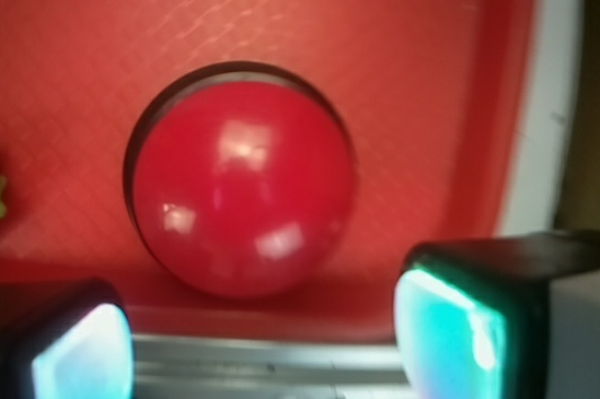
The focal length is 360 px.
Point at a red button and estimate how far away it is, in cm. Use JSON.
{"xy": [243, 187], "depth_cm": 10.7}
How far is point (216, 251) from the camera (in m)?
0.111
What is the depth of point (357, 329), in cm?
14.4
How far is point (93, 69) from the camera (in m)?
0.132
